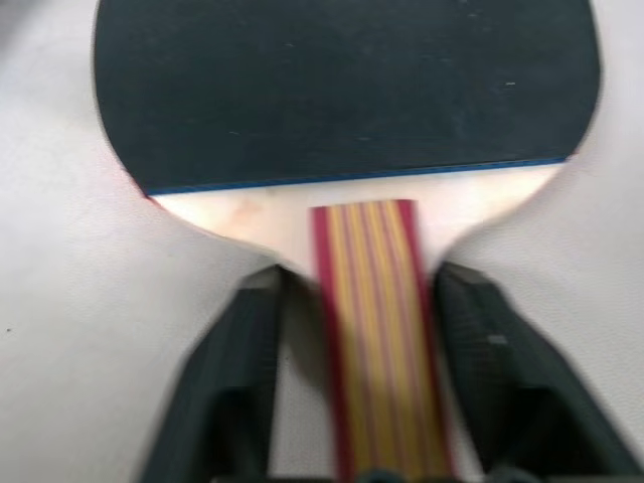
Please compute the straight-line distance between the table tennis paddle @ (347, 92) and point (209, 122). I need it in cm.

That's roughly 3.6 centimeters.

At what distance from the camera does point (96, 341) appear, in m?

It's 0.098 meters away.

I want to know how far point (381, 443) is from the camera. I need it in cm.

It's 7.5 centimeters away.

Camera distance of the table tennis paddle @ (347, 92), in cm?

Looks like 10.3 centimeters.

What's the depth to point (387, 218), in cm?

9.1 centimeters.

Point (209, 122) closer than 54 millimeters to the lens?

No.

